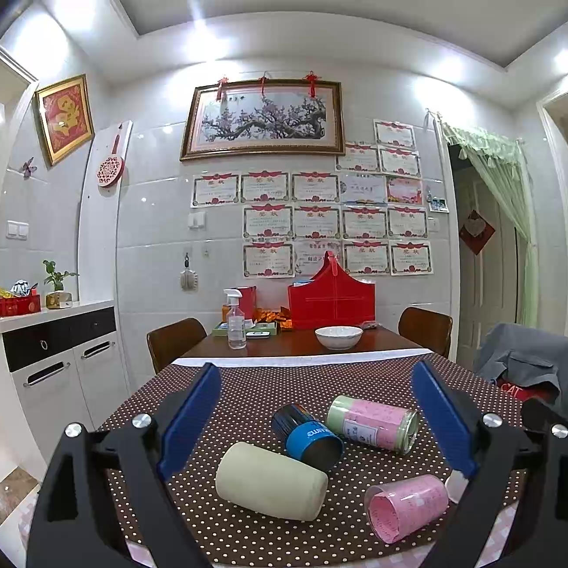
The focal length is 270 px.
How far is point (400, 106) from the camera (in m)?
1.472
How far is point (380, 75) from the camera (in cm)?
144.2
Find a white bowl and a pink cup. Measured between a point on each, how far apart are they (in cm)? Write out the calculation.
White bowl: at (338, 338), depth ≈ 89.1 cm
Pink cup: at (399, 507), depth ≈ 17.6 cm
Offset in the image plane ≈ 4.2 cm
Depth offset = 89.1 − 17.6 = 71.5 cm
Total distance = √(offset in the image plane² + depth offset²) = √(4.2² + 71.5²) = 71.6 cm
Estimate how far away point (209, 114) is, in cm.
133.2
